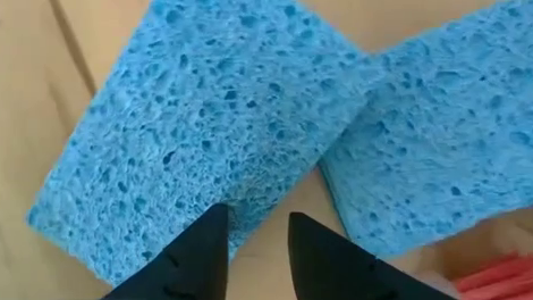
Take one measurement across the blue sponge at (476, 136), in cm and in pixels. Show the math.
Actual size ≈ 5.7 cm
Endpoints: (437, 29), (503, 209)
Apparent size = √((503 - 437)² + (209 - 29)²) = 192 px
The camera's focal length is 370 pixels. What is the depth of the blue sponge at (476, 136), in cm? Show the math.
Distance = focal length × actual size / apparent size = 370 × 5.7 / 192 = 11.0 cm
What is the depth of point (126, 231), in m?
0.119
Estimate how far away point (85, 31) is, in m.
0.127
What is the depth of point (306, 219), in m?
0.098
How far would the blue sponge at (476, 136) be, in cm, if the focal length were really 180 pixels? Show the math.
Distance = focal length × actual size / apparent size = 180 × 5.7 / 192 = 5.3 cm
